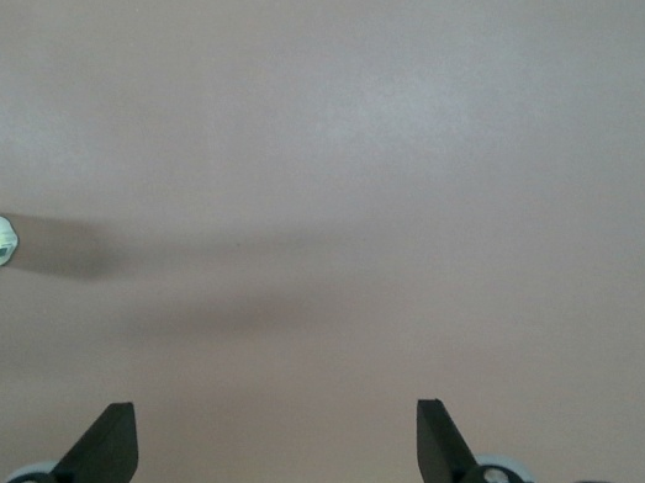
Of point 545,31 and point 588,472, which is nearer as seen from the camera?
point 545,31

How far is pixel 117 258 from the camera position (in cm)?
63.6

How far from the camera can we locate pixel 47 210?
626mm

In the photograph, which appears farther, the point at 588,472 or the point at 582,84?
the point at 588,472

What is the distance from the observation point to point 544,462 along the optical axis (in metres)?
0.679

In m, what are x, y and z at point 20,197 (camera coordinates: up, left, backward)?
(0.059, 0.406, -0.624)

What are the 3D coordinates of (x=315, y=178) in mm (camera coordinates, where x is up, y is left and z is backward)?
(82, 10, -617)

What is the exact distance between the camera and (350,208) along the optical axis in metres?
0.623

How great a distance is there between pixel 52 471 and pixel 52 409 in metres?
0.668

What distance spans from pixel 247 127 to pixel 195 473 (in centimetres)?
49.9

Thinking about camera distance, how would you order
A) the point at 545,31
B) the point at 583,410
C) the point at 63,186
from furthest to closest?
the point at 583,410
the point at 63,186
the point at 545,31

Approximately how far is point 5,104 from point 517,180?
0.671 metres

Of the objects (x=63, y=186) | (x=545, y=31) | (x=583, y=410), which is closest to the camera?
(x=545, y=31)

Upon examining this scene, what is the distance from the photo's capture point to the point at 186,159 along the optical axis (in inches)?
24.19

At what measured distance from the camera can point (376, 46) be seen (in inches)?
23.17

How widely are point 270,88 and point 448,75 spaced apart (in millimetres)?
222

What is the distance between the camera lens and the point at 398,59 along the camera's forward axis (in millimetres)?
591

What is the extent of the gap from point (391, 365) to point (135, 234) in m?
0.390

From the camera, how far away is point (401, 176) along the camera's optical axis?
2.021 ft

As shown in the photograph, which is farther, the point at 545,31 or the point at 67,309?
the point at 67,309

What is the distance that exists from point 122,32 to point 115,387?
48.0cm

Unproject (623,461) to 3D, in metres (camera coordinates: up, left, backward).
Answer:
(-0.307, -0.420, -0.677)

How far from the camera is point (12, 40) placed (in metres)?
0.591
